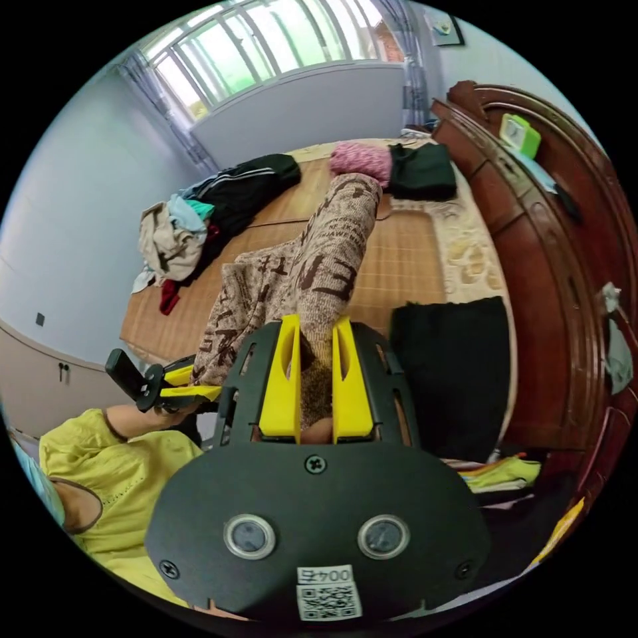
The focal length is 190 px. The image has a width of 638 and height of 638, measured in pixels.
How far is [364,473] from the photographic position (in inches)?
1.65

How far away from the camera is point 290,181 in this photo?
35.8cm

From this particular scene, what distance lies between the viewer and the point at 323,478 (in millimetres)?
42

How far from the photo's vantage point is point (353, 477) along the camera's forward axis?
0.041m

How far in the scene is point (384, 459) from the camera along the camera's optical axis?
45mm

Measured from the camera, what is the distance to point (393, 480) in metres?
0.040

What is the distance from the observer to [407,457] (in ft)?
0.146

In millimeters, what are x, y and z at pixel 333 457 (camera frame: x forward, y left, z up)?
(46, -4, -39)

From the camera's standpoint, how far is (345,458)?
0.151ft

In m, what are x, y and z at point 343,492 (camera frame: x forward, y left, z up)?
(0.038, -0.007, -0.045)

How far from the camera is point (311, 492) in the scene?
38mm

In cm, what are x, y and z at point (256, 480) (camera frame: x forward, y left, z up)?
(4.0, 1.8, -4.4)
